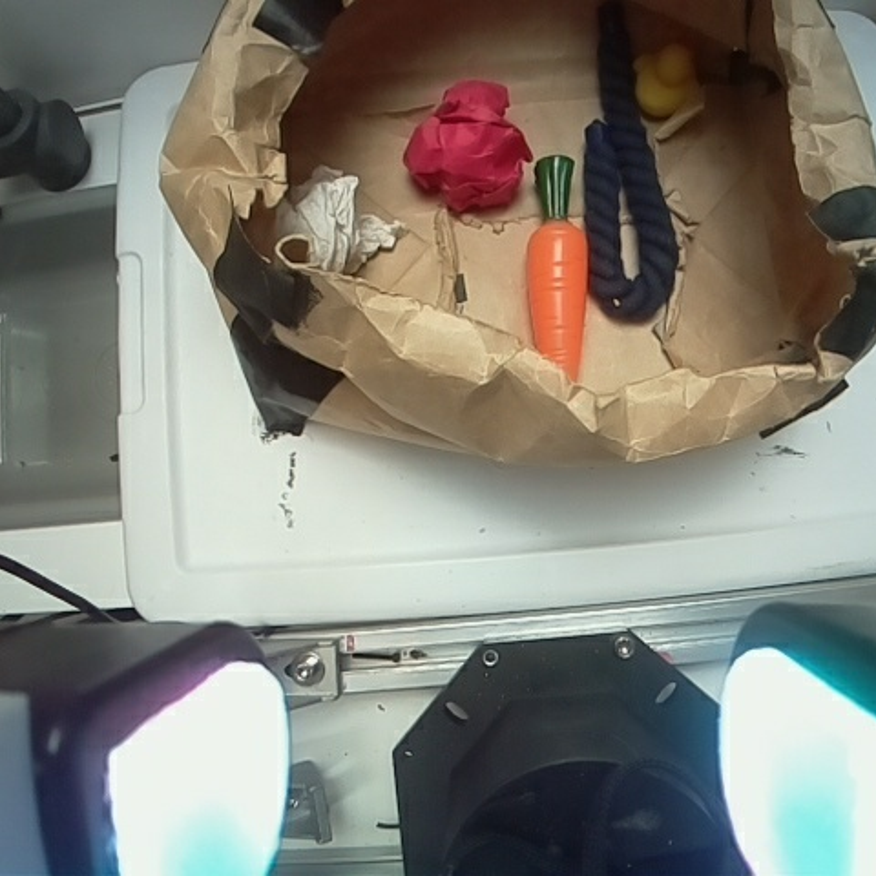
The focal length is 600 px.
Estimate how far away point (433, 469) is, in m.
0.29
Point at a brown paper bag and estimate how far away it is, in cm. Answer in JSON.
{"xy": [477, 376], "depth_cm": 17.8}
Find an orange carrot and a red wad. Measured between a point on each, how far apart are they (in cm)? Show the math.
Orange carrot: at (557, 292), depth ≈ 27.5 cm
Red wad: at (468, 143), depth ≈ 25.8 cm
Offset across the image ≈ 7.4 cm
Depth offset = 27.5 - 25.8 = 1.7 cm
Total distance = sqrt(offset across the image^2 + depth offset^2) = sqrt(7.4^2 + 1.7^2) = 7.6 cm
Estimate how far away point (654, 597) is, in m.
0.28
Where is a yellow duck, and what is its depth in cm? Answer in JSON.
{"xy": [663, 83], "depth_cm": 28.5}
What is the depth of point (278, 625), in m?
0.29
